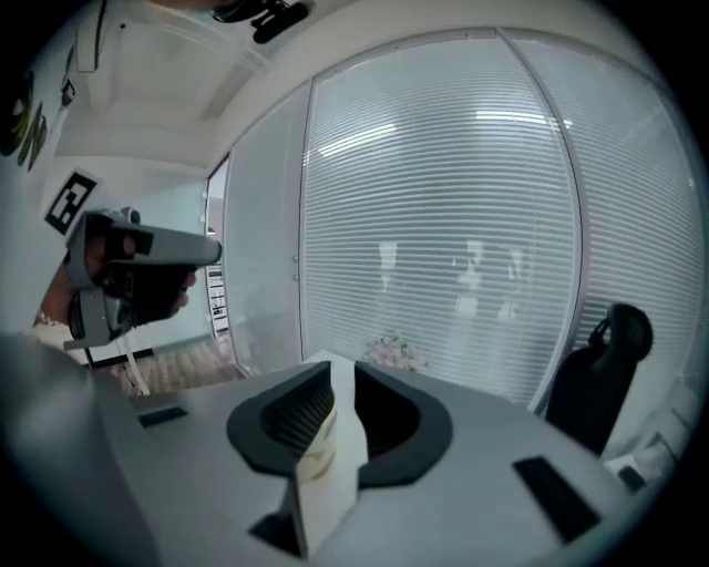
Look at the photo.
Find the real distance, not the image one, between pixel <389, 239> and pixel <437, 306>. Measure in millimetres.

about 276 mm

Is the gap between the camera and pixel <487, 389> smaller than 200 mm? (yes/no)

no

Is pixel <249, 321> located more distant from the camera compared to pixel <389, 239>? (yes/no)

yes

